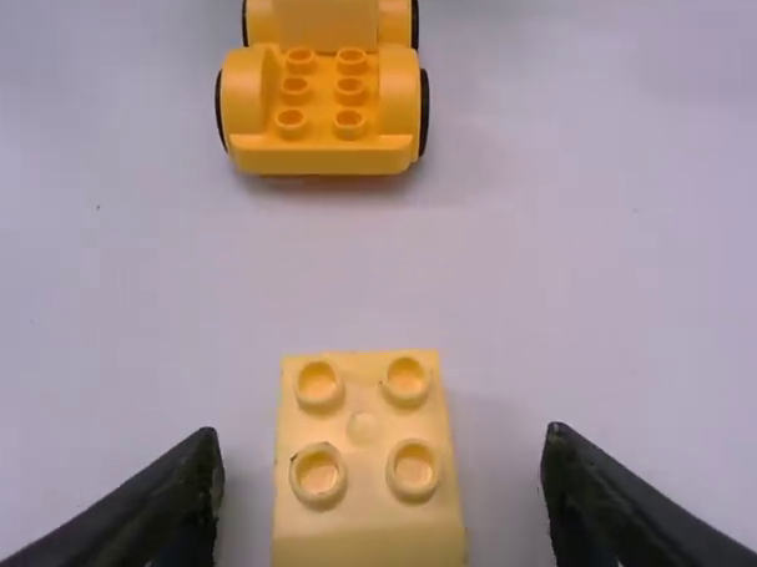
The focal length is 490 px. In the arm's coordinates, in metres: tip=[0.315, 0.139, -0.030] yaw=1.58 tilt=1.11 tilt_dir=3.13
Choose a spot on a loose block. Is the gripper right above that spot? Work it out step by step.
Loose block: at (363, 461)
Going straight down, the gripper lands at: (384, 452)
Offset right in the image ≈ -0.004 m
Offset up in the image ≈ -0.004 m
Image right, in the arm's axes = (cos(yaw), sin(yaw)) = (cos(1.58), sin(1.58)) = (-0.009, 1.000)
Image up, in the arm's axes = (-sin(yaw), cos(yaw)) = (-1.000, -0.009)
Move = offset right × image right + offset up × image up = -0.004 × (-0.009, 1.000) + (-0.004) × (-1.000, -0.009) = (0.004, -0.004) m
New position = tip + move = (0.315, 0.139) + (0.004, -0.004) = (0.319, 0.135) m
Distance to move = √(0.004² + (-0.004)²) = 0.006 m
Lined up (within 0.02 m)? 0.006 < 0.02, so yes
